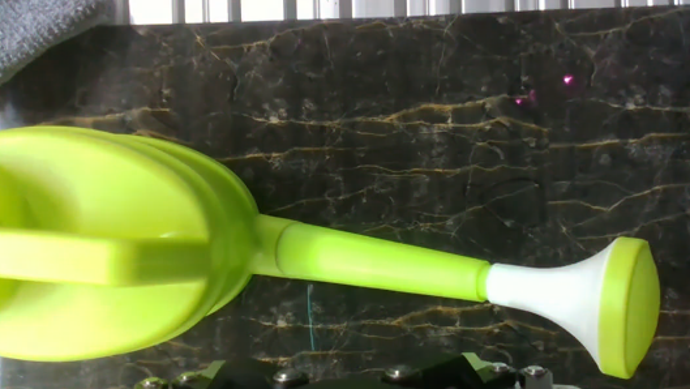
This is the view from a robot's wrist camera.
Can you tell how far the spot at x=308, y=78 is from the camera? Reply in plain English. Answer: The spot at x=308, y=78 is at a depth of 42.3 cm.
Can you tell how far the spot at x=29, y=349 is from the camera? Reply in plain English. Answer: The spot at x=29, y=349 is at a depth of 28.1 cm.
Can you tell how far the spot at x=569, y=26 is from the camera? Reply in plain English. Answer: The spot at x=569, y=26 is at a depth of 42.3 cm.
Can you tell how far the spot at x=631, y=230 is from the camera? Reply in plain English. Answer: The spot at x=631, y=230 is at a depth of 42.2 cm.
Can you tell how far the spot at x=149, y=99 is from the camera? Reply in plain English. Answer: The spot at x=149, y=99 is at a depth of 42.3 cm.
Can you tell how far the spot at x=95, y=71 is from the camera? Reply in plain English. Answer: The spot at x=95, y=71 is at a depth of 42.3 cm.
